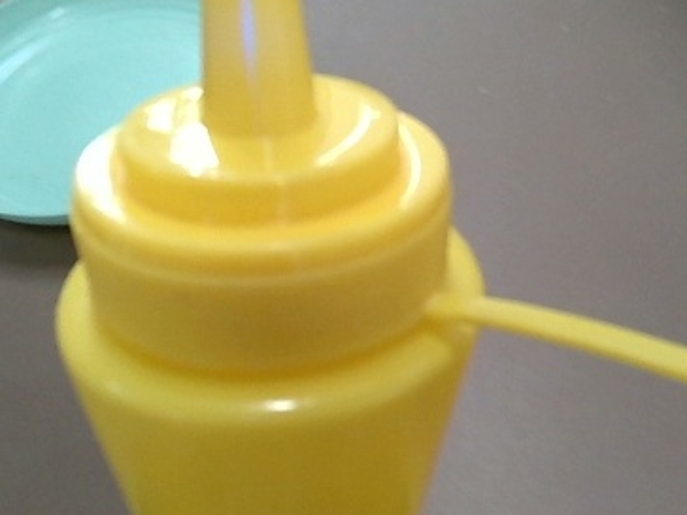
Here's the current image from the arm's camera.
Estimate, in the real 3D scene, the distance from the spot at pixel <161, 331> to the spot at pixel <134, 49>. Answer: approx 15.9in
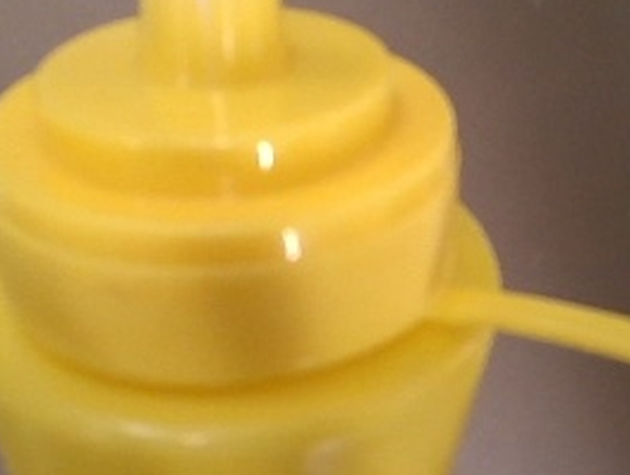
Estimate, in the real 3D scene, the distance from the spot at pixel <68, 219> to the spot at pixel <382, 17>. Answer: approx 10.9in
